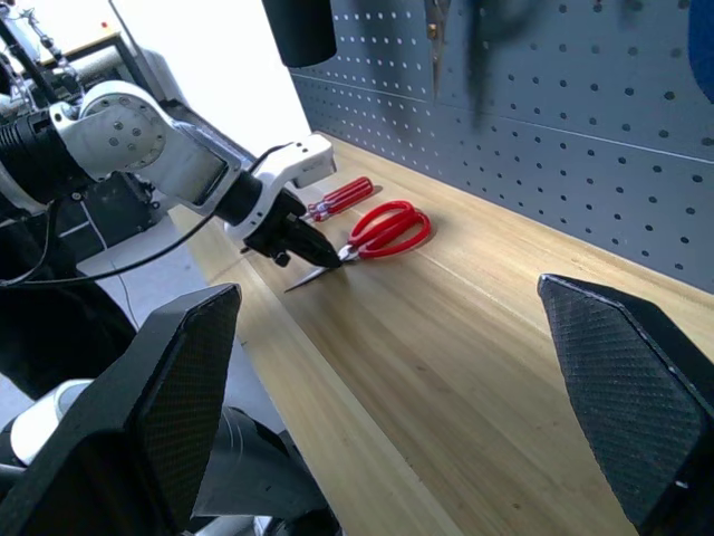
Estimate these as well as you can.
1. Determine whether pixel (499, 494) is positioned at a distance of less than 0.6 m from the camera.
yes
2. For pixel (627, 55) and pixel (167, 183), which is farther from the camera? Reply in plain English.
Seen from the camera, of pixel (627, 55) and pixel (167, 183) the further one is pixel (167, 183).
3. Tell me by how much pixel (372, 69) is farther from the camera than pixel (536, 94). Use m. Reply in plain English.
The camera's distance to pixel (372, 69) is greater than its distance to pixel (536, 94) by 0.182 m.
4. Quick check: how far is pixel (167, 183) from pixel (627, 55), in m? Reply in plain English.
A string stretched from pixel (167, 183) to pixel (627, 55) would measure 0.346 m.
5. Give me the range from the camera to pixel (249, 340). Use m. Reply in plain English.
Pixel (249, 340) appears at a camera distance of 0.427 m.
6. Say the depth of pixel (447, 180). Use m. Reply in plain English.
Seen from the camera, pixel (447, 180) lies at a depth of 0.509 m.
7. Now find how far pixel (372, 69) is from pixel (536, 94). Use m. Reply in plain English.
A string stretched from pixel (536, 94) to pixel (372, 69) would measure 0.238 m.
